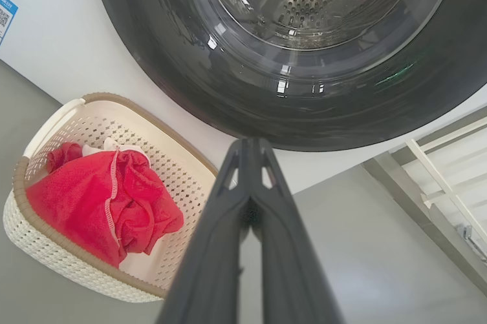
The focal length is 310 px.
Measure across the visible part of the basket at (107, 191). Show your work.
Real size ~ 25.7 cm
Edges: (69, 279), (143, 109)
Apparent size = sqrt((143 - 69)**2 + (279 - 109)**2) = 185 px
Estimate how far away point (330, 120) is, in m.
0.44
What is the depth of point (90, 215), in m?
0.40
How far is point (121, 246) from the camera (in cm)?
43.5
